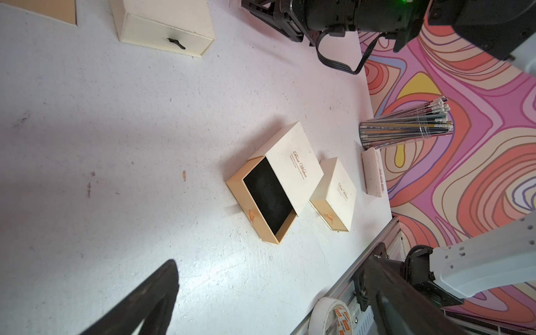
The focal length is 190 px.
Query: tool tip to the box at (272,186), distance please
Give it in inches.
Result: 5.7 in
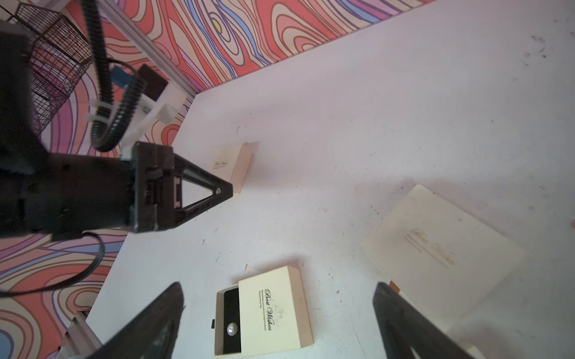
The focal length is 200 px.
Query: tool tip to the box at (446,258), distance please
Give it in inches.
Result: 7.0 in
